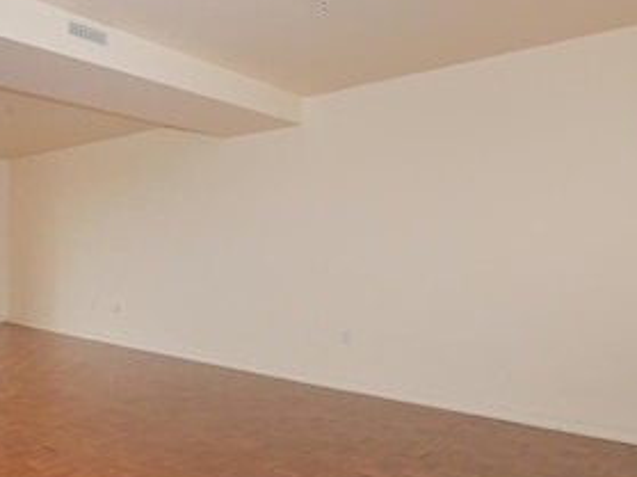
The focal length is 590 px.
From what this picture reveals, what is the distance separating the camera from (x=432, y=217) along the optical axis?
4.76 metres

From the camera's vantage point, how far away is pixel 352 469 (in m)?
3.12

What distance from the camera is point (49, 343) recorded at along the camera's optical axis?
6.38 m

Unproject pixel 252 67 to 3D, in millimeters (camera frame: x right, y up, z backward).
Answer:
(-530, 1252, -4425)

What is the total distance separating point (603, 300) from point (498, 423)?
103 centimetres

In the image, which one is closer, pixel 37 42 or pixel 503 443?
pixel 37 42

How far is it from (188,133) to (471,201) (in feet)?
9.90

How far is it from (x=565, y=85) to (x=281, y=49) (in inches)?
72.1

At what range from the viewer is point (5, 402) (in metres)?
3.74

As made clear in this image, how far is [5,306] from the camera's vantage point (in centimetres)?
808

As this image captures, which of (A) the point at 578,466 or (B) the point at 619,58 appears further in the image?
(B) the point at 619,58

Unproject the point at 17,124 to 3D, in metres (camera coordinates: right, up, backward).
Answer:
(-3.27, 1.25, -5.91)

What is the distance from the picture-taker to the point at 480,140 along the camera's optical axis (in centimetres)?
460

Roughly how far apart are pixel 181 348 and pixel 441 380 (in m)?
2.75

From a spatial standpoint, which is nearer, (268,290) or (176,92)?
(176,92)

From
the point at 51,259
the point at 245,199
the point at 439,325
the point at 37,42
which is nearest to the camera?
the point at 37,42

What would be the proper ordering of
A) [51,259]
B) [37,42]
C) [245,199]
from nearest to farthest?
[37,42]
[245,199]
[51,259]

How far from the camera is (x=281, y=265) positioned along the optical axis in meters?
5.47

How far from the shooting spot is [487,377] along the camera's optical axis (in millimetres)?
4528

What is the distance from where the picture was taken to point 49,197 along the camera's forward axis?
24.8 feet

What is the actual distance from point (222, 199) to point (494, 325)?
108 inches

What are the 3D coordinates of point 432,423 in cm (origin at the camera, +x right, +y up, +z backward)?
(71, -125, -419)

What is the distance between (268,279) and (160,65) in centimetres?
235
